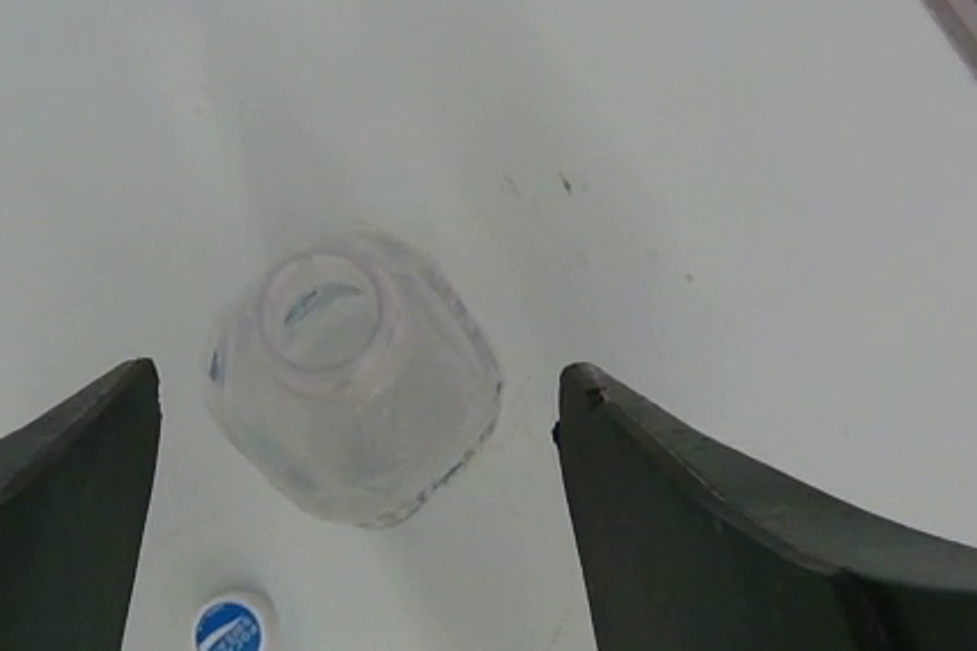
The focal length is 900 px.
- Quick one: depth of the uncapped bottle (m)?
- 0.357 meters.
- Any idea how wide the uncapped bottle is (m)?
- 0.108 meters.
